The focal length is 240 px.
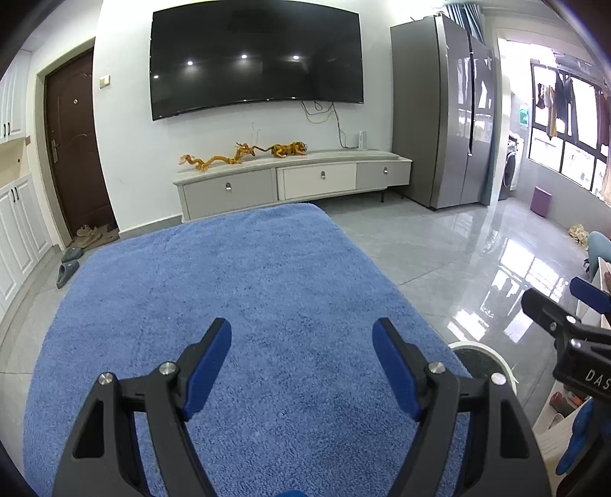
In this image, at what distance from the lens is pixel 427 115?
1.410m

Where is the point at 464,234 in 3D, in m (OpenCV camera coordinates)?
(1.186, -0.175, 1.413)

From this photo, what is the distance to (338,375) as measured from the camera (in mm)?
198

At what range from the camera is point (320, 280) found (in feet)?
1.035

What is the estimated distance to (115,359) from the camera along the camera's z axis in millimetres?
194

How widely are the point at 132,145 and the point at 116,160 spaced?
0.537 feet

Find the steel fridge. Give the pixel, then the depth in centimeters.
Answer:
(442, 134), 135.4 centimeters

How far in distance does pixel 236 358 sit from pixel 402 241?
1317 millimetres

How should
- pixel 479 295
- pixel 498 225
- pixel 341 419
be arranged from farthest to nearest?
pixel 498 225
pixel 479 295
pixel 341 419

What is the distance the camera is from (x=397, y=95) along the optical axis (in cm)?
159.2

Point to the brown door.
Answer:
[73, 146]

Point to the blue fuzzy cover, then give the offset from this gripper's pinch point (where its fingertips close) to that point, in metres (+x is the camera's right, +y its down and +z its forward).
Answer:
(236, 306), offset (-0.081, 0.025, 0.148)

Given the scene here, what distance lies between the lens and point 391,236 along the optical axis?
137.1cm

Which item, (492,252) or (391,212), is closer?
(492,252)

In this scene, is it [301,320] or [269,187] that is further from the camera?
[269,187]

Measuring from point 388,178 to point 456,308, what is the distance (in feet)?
4.090

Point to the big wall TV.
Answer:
(254, 57)

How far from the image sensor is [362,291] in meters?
0.294

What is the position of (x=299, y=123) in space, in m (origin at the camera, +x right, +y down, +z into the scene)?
(-0.020, -0.988, 1.525)

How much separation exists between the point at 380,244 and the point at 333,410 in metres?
1.217

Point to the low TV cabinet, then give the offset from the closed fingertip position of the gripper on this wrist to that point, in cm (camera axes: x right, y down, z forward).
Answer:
[293, 182], offset (-5.7, -52.7, 134.5)

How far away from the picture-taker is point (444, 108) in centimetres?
123.4
